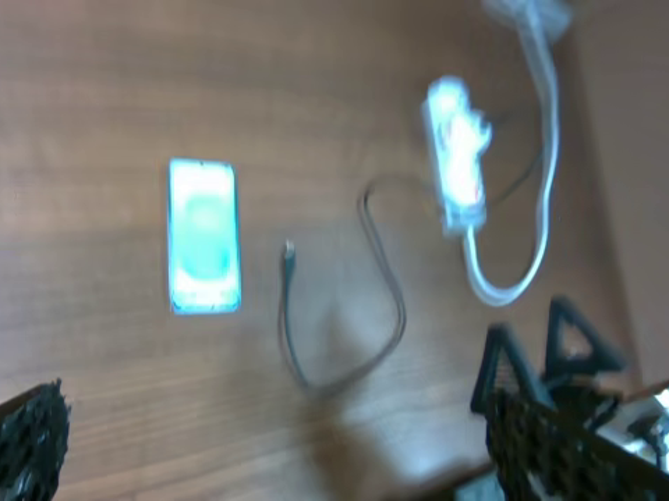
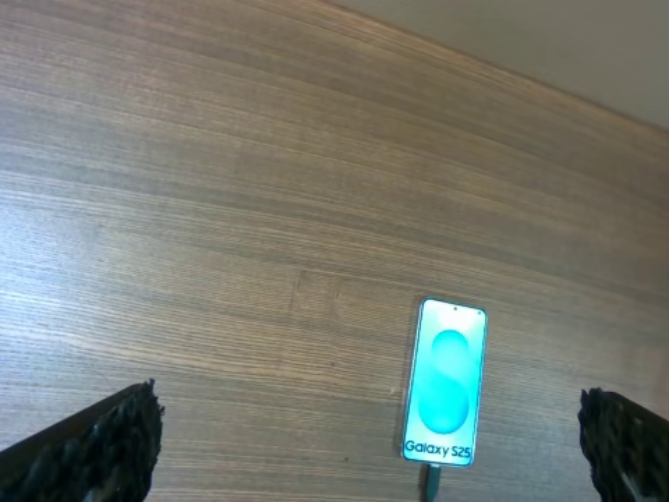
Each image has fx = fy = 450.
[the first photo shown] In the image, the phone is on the left.
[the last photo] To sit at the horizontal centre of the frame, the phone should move left.
